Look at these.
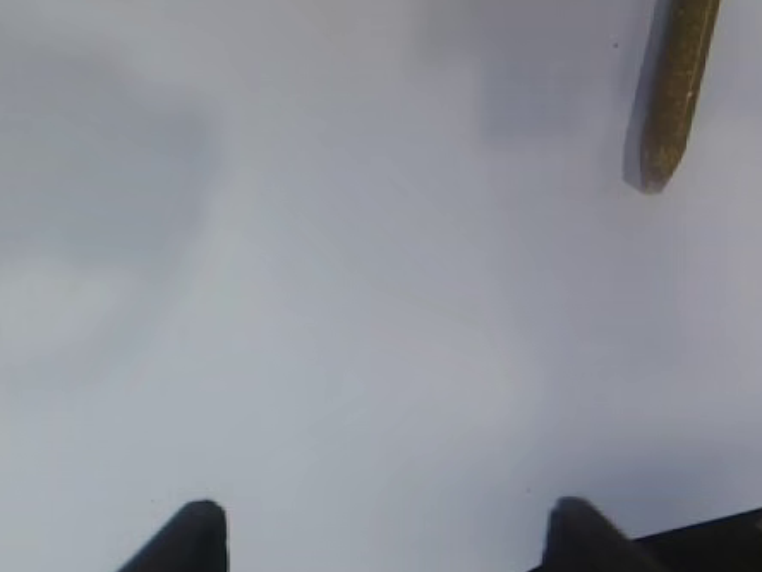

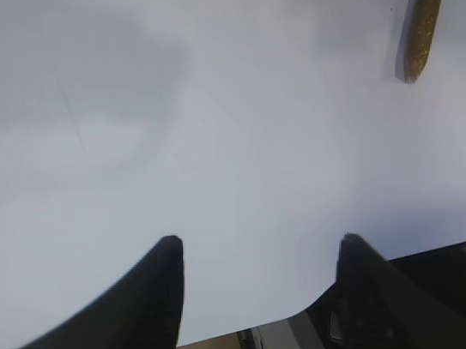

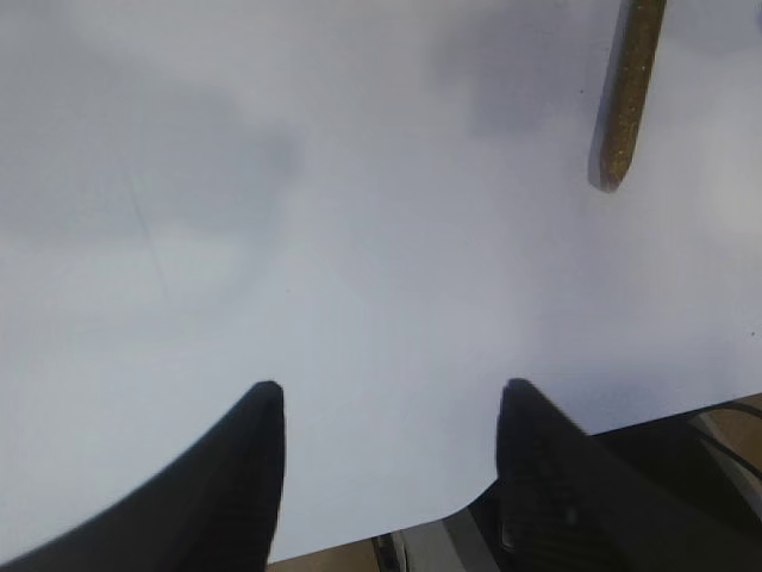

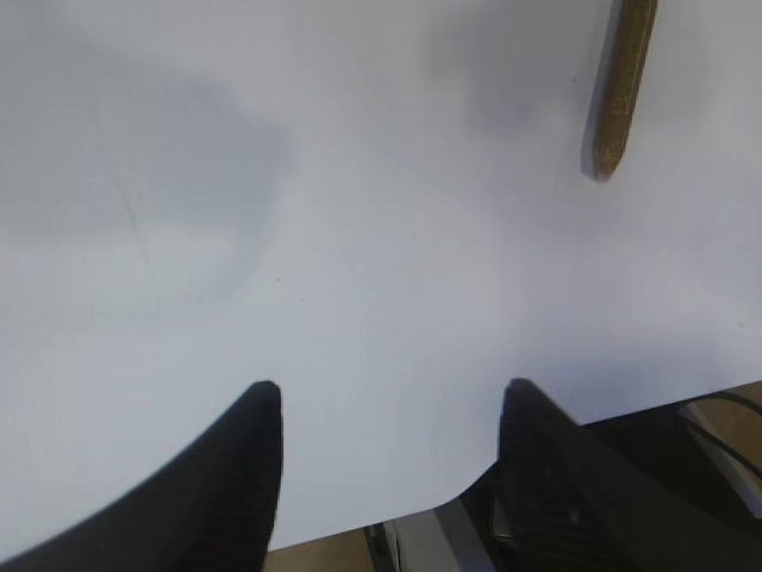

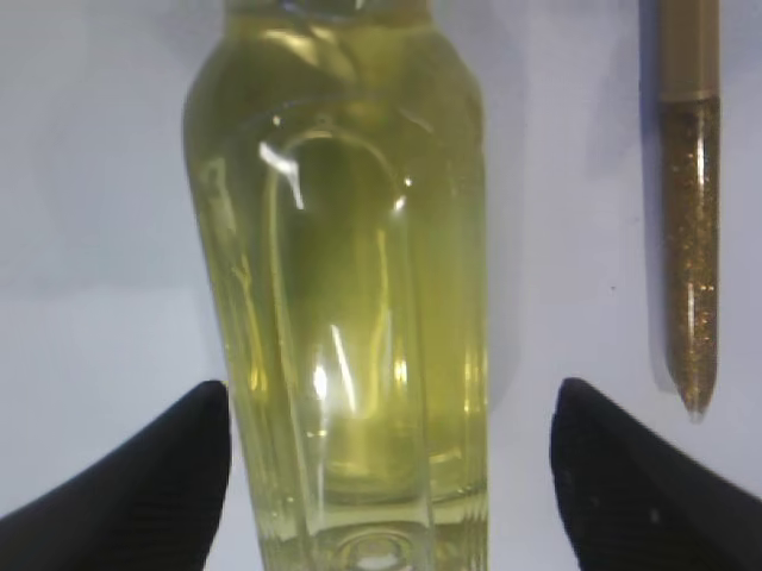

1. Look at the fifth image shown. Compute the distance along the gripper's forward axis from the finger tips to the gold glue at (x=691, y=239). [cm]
approximately 5.5cm
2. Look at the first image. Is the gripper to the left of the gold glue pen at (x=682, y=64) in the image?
yes
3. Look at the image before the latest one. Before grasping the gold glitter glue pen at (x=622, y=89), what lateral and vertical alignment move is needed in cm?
right: 10.5cm, up: 5.2cm
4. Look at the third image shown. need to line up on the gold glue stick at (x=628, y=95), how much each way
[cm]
right: 10.7cm, up: 4.9cm
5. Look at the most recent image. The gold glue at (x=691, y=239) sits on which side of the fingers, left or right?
right
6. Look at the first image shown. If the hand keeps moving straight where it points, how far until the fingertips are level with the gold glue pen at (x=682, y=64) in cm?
approximately 17.8cm
